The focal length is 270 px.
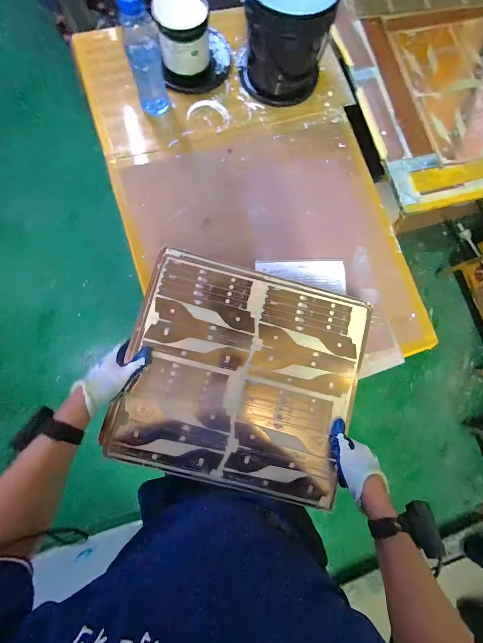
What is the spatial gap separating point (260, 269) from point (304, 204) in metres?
0.20

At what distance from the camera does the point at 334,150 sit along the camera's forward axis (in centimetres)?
69.8

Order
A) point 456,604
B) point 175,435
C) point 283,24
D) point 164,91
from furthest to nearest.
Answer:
point 456,604
point 164,91
point 283,24
point 175,435

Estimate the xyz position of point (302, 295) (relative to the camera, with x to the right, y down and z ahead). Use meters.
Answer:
(0.126, -0.054, 0.555)

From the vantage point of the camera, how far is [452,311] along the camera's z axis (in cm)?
155.0

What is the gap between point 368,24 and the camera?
0.78 metres

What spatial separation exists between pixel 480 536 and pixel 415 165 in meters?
1.97

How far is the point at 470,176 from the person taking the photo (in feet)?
2.38

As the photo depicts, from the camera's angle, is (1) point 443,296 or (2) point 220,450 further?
(1) point 443,296

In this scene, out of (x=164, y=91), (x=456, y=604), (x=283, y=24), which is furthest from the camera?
(x=456, y=604)

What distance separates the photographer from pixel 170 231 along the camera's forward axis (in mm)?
647

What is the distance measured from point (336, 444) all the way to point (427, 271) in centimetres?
151.6

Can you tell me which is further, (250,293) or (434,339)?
(434,339)

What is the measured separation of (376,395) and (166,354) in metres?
1.30

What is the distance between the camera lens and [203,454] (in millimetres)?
509

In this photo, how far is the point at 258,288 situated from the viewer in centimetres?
55.1

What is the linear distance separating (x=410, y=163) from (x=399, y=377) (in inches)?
44.30

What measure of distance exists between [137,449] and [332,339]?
16.72 inches

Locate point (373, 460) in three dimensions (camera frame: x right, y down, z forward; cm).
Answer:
(24.1, 25.4, 49.0)

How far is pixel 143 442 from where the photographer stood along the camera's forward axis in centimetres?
49.1

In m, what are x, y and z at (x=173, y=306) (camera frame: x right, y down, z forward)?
(-0.136, -0.030, 0.538)

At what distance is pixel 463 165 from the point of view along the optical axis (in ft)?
2.32

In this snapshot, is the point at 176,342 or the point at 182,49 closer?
the point at 176,342
